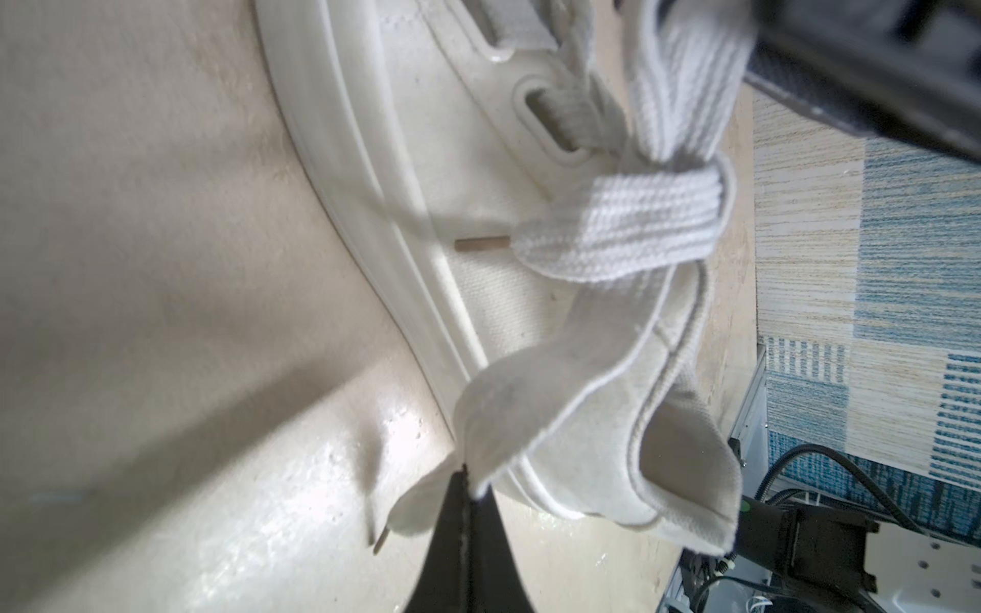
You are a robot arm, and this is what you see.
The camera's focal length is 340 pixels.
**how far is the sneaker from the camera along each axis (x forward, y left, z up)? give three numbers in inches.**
(2.8, -0.5, 0.5)

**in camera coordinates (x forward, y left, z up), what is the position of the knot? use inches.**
(2.6, -1.2, 0.5)

